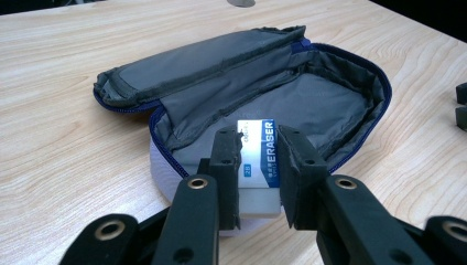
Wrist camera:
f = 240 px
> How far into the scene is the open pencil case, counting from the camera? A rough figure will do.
245 millimeters
